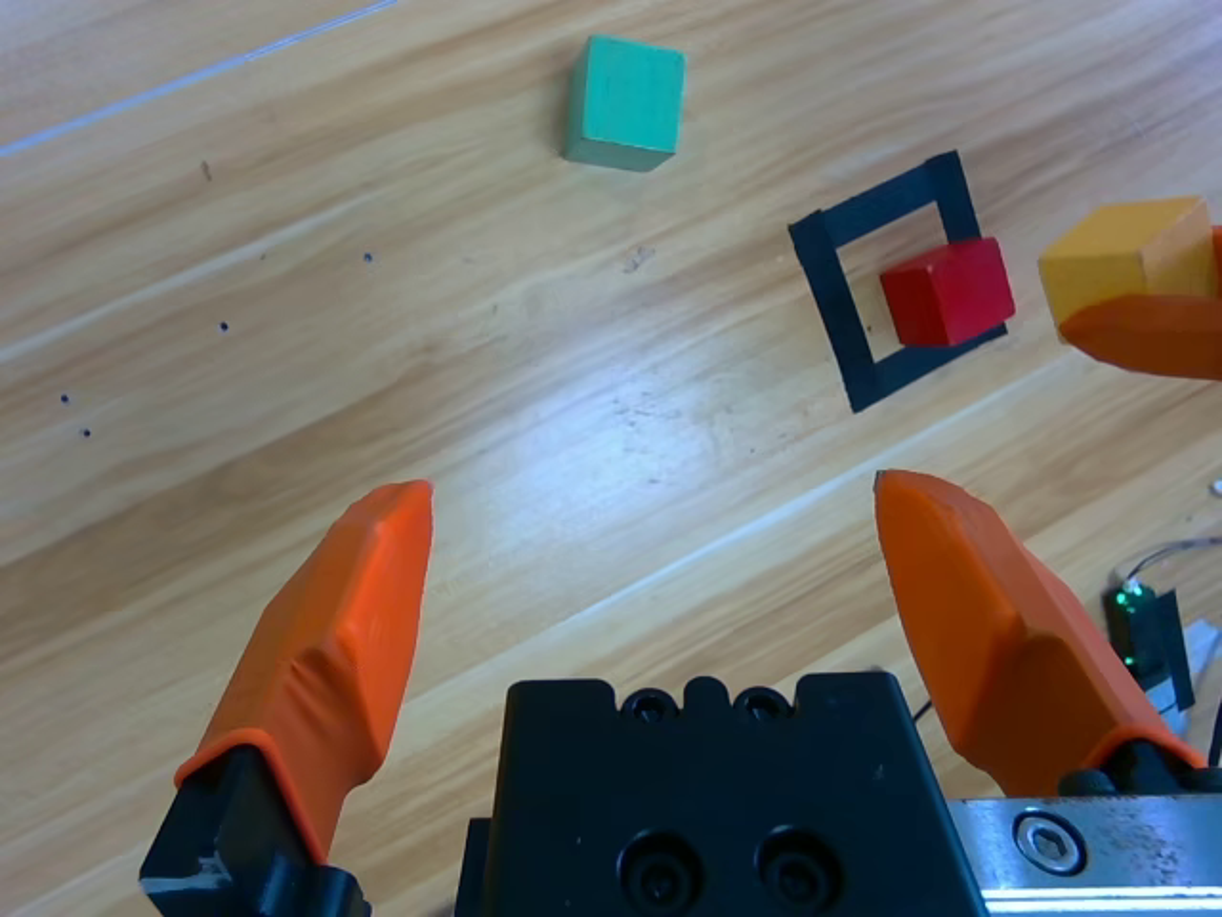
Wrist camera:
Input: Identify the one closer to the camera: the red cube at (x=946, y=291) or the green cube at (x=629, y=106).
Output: Of the two, the red cube at (x=946, y=291) and the green cube at (x=629, y=106), the one nearest the camera is the green cube.
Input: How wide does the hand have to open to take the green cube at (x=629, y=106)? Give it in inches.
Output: Width-wise, the green cube at (x=629, y=106) comes in at 2.0 in.
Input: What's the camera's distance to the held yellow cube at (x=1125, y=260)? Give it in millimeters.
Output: Along the camera's viewing axis, the held yellow cube at (x=1125, y=260) is 261 mm out.
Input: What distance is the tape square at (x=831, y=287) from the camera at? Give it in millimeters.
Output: The tape square at (x=831, y=287) appears at a camera distance of 380 mm.
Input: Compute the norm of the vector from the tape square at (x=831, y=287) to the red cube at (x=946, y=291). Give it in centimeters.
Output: As the crow flies, the tape square at (x=831, y=287) to the red cube at (x=946, y=291) is 5.5 cm.
